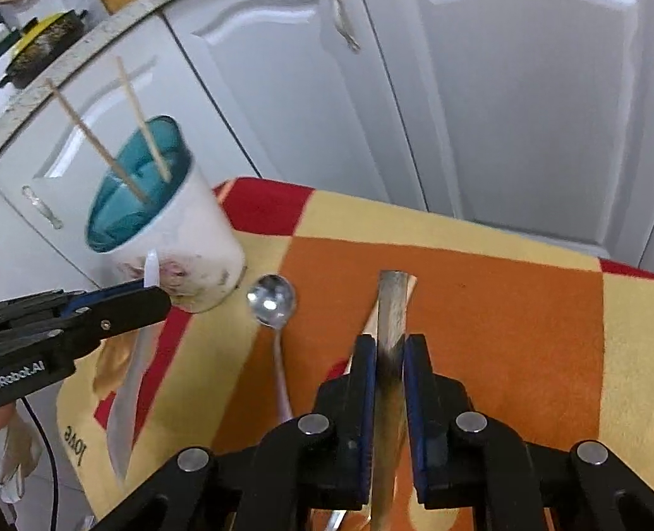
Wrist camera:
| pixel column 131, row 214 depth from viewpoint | 340 mm |
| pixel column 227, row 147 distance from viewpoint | 886 mm |
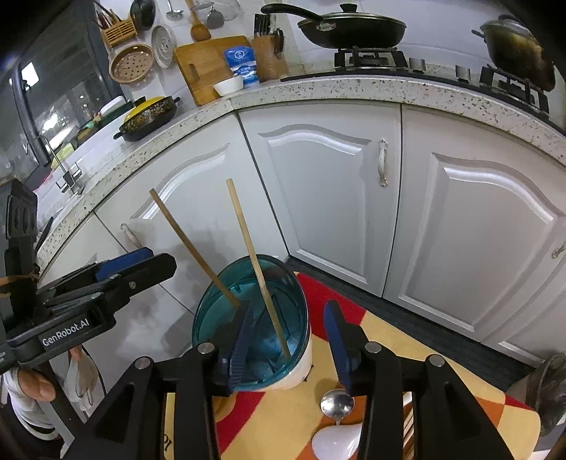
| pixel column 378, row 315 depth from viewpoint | 730 mm |
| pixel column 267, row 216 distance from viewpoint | 806 mm |
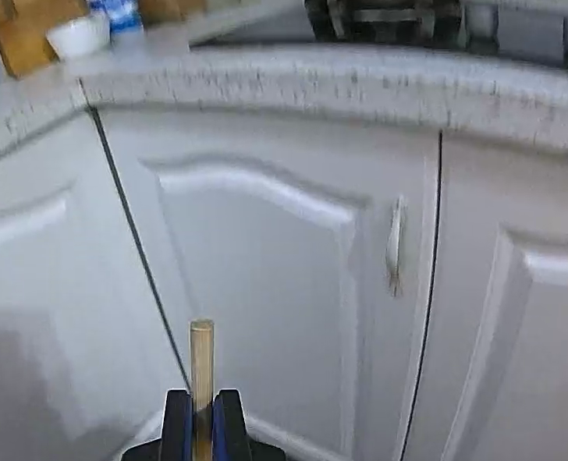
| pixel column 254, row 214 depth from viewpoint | 557 mm |
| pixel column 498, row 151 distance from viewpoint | 363 mm |
